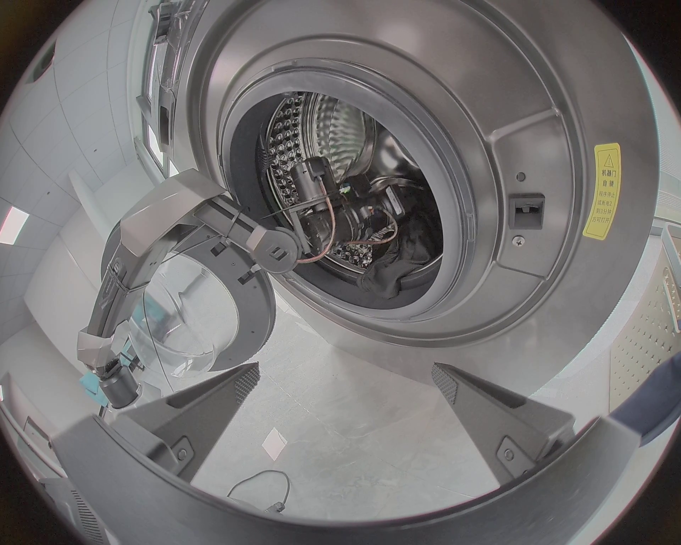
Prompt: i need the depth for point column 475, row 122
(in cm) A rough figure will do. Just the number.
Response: 6

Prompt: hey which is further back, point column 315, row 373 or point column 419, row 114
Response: point column 315, row 373

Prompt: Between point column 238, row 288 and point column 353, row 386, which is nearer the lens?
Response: point column 238, row 288

